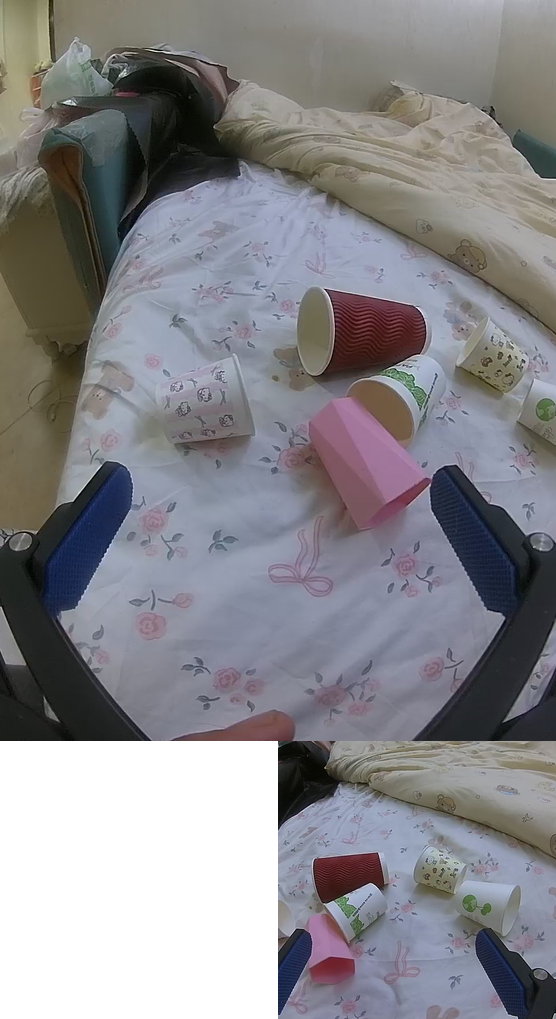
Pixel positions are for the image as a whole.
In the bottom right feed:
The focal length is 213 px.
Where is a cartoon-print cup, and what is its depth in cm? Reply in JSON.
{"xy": [440, 868], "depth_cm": 32.7}
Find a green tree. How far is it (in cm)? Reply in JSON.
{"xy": [488, 906], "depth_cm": 25.1}
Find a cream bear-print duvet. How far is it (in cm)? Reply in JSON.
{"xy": [522, 791], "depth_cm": 38.0}
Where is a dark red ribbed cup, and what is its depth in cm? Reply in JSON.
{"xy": [349, 877], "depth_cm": 35.7}
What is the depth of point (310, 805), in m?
0.75
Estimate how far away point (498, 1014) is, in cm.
18.6
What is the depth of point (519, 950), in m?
0.24
